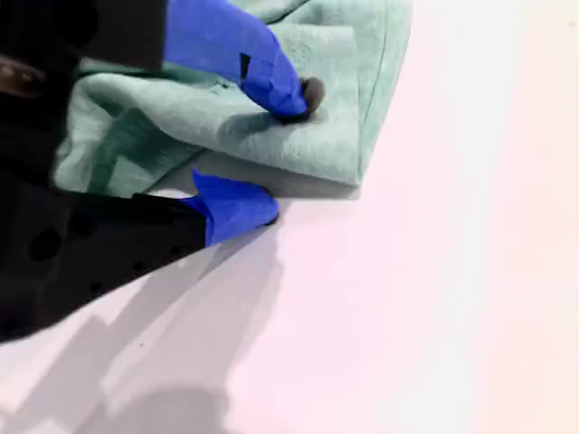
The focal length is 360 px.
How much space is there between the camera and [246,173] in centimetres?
16.5
